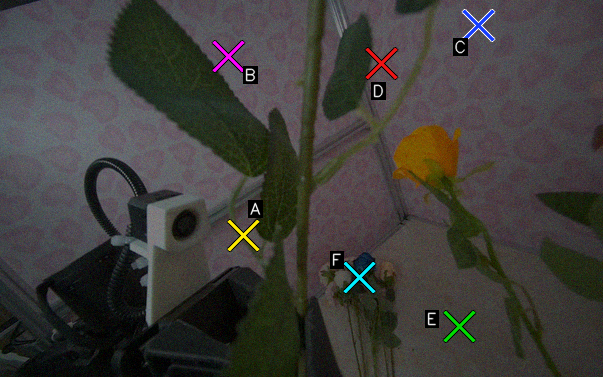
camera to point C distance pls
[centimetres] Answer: 43.0
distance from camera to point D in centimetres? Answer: 64.8
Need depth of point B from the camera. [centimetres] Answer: 58.7
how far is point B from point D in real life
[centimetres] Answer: 45.5
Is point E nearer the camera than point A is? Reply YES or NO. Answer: YES
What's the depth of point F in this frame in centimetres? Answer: 62.5
